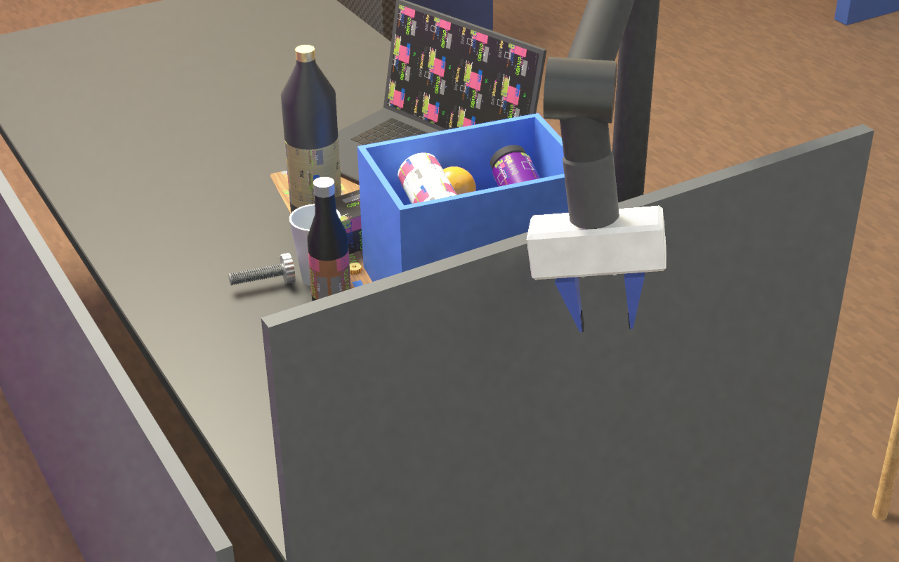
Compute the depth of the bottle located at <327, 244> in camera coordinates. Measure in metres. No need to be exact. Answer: 2.0 meters
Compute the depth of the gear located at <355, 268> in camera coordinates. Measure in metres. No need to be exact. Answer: 2.2 meters
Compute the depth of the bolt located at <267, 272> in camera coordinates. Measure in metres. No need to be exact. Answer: 2.1 meters
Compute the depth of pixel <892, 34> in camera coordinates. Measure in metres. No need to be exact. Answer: 4.6 meters
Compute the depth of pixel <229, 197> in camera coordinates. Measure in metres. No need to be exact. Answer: 2.4 meters
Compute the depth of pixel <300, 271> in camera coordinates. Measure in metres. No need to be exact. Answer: 2.2 meters
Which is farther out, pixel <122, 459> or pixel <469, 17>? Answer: Pixel <469, 17>
